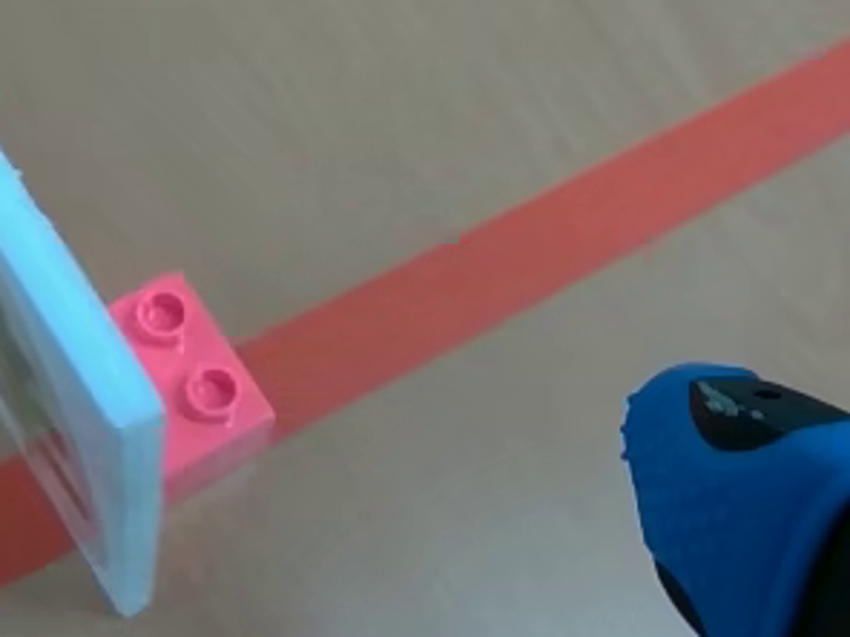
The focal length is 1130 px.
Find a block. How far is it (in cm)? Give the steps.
Pixel: (222, 417)
Endpoints: (138, 292), (228, 471)
Size in pixels = √((228 − 138)² + (471 − 292)²) = 200 px
True size ≈ 3.6 cm
Depth = focal length × true size ÷ size in pixels = 1130 × 3.6 ÷ 200 = 20.3 cm
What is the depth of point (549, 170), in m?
0.240
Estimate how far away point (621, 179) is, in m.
0.241
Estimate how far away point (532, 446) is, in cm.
21.6
